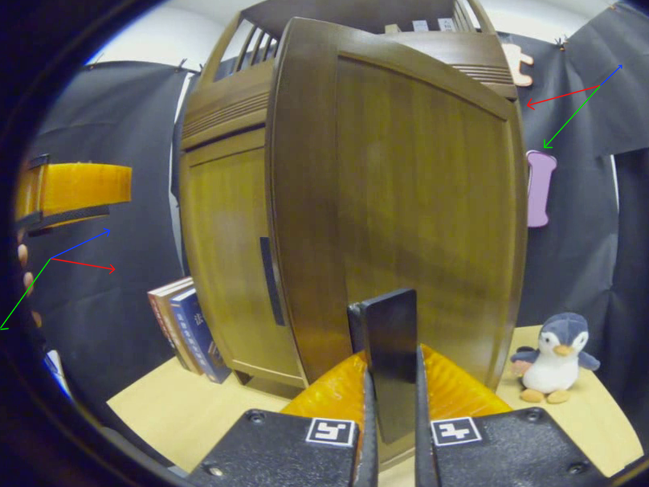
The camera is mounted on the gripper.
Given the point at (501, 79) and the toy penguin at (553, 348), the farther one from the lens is the toy penguin at (553, 348).
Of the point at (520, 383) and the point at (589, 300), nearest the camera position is the point at (520, 383).
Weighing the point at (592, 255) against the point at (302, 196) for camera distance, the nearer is the point at (302, 196).
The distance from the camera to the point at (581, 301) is 57.3 centimeters.
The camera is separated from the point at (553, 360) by 26.3 centimeters.
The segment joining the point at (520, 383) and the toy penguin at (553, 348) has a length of 16.6 centimeters.
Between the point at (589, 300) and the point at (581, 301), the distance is 3.3 centimeters.
